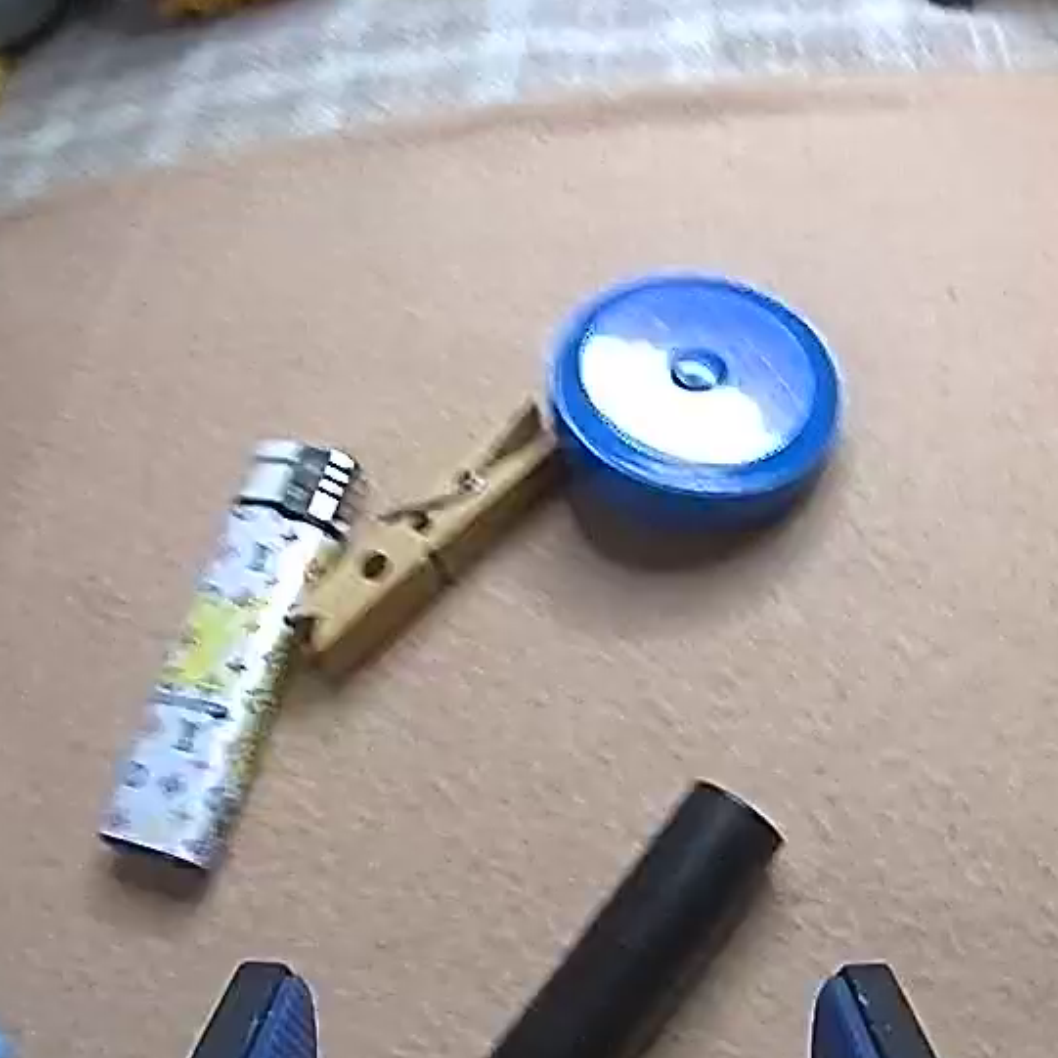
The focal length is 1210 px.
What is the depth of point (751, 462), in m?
0.192
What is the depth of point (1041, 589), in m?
0.186
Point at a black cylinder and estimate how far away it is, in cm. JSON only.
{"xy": [591, 1019], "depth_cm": 16.1}
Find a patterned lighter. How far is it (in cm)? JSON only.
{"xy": [178, 791], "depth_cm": 19.7}
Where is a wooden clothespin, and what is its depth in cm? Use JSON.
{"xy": [407, 552], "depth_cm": 20.3}
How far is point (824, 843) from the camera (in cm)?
17.8
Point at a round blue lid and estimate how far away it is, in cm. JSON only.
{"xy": [689, 394], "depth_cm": 19.7}
